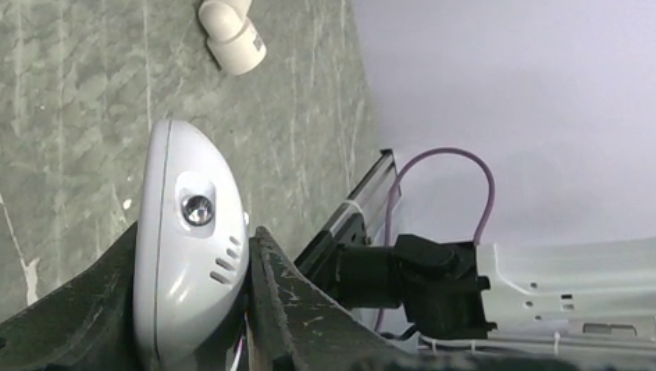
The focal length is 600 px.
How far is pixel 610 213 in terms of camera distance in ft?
2.62

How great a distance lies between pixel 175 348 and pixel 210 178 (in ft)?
0.10

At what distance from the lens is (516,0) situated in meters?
0.74

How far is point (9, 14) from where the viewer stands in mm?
276

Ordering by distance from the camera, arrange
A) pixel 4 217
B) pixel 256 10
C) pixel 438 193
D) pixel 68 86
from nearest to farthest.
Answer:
pixel 4 217
pixel 68 86
pixel 256 10
pixel 438 193

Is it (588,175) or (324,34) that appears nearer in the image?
(324,34)

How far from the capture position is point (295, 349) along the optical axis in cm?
7.6

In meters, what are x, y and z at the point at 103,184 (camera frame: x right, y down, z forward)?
(-0.130, -0.001, 0.333)

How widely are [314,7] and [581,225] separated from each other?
1.437ft

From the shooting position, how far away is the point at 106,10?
344mm

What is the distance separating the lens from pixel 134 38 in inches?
14.45

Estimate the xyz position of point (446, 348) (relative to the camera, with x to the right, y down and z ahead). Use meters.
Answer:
(0.106, 0.149, 0.581)

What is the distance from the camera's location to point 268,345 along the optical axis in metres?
0.08

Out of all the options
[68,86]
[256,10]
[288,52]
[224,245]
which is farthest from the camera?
[288,52]

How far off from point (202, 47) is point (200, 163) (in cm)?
35.2

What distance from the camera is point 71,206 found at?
12.14 inches

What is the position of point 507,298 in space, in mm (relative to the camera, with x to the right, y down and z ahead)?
(151, 96, 547)

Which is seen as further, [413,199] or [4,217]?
[413,199]

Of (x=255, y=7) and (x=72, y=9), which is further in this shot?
(x=255, y=7)

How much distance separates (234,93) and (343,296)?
24.5 cm

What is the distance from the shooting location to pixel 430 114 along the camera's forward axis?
826 mm

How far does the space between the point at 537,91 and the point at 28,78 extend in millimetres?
635
